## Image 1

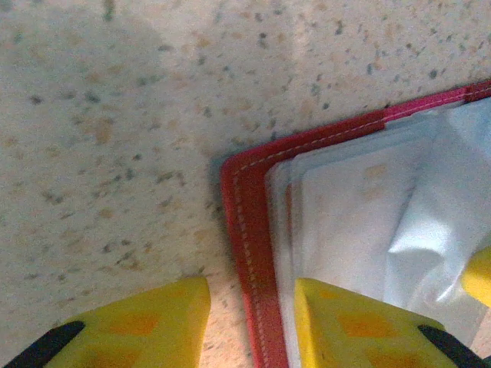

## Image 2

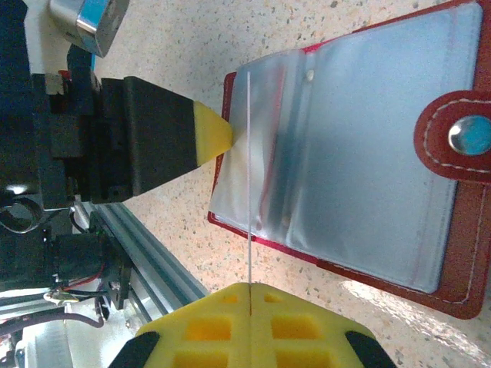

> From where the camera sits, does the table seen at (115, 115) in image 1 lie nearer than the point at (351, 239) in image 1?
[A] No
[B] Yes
B
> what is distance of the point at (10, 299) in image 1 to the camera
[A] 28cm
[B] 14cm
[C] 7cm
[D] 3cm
C
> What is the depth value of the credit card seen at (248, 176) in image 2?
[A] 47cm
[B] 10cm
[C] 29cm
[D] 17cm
D
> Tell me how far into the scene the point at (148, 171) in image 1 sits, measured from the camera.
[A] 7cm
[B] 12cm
A
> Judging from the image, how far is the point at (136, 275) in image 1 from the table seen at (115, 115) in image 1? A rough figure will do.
4cm
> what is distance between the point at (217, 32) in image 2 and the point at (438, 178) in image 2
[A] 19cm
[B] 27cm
A
